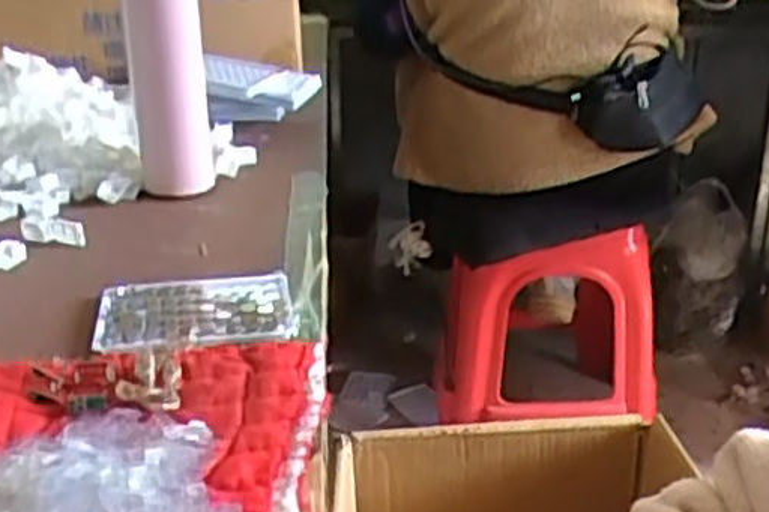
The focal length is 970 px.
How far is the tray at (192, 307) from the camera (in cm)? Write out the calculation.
Endpoints: (95, 320), (291, 303)
True span ≈ 13.7 cm
Apparent span = √((291 − 95)² + (320 − 303)²) = 197 px
Depth = focal length × true span / apparent span = 970 × 13.7 / 197 = 67.5 cm
